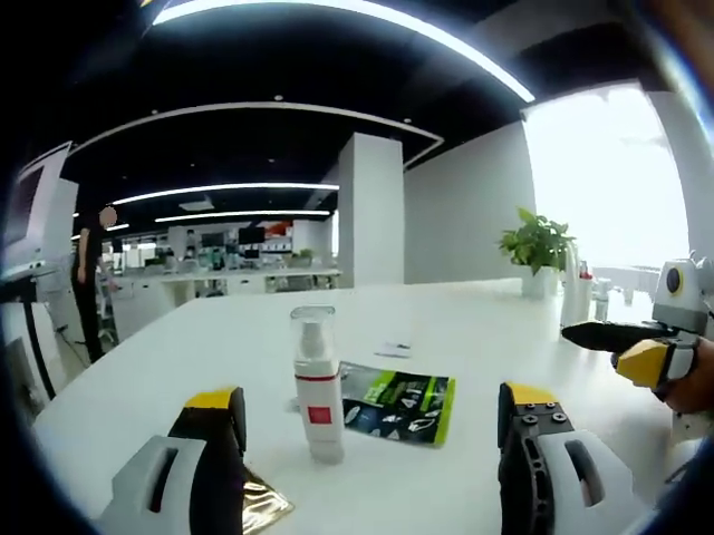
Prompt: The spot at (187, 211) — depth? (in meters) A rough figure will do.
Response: Along the camera's viewing axis, the spot at (187, 211) is 4.2 m out.

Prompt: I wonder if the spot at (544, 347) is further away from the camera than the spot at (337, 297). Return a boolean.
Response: false

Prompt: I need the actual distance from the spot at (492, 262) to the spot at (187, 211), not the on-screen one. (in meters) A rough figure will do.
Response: Measured point to point, the spot at (492, 262) and the spot at (187, 211) are 6.0 m apart.

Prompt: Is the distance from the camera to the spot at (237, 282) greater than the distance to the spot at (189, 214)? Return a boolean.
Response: false

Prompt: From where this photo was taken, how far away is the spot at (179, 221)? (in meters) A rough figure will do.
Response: Along the camera's viewing axis, the spot at (179, 221) is 4.2 m out.

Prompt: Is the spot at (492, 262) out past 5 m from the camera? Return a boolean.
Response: false

